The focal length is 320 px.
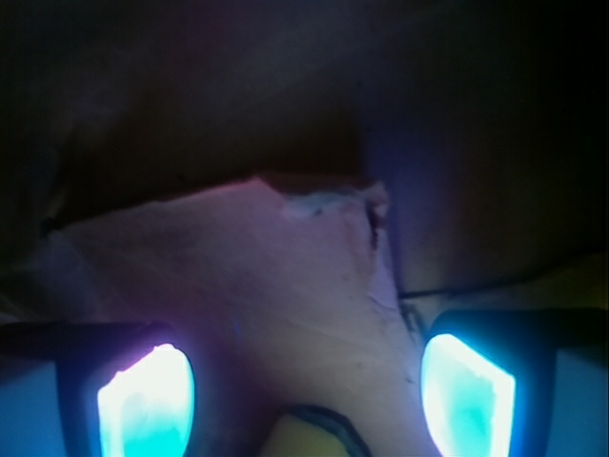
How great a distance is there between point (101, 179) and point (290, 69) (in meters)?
0.058

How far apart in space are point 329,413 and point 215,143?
9.2cm

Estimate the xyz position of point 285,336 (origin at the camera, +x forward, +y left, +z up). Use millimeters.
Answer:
(93, 1, -31)

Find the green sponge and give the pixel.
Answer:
[310, 434]

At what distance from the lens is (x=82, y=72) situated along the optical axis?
7.3 centimetres

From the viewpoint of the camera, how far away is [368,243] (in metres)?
0.071

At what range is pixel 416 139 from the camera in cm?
6.1

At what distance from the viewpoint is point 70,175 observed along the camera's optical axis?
8.5 centimetres

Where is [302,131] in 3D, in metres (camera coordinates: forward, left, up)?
(0.066, -0.003, 0.021)

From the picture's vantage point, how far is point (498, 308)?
2.80 inches

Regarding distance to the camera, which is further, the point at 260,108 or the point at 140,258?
the point at 140,258

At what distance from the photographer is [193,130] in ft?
0.233

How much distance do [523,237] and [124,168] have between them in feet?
0.308

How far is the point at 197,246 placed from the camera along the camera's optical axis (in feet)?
0.278

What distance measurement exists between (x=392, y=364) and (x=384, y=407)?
0.064 ft

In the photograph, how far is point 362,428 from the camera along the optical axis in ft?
0.333

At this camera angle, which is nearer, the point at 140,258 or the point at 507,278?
the point at 507,278
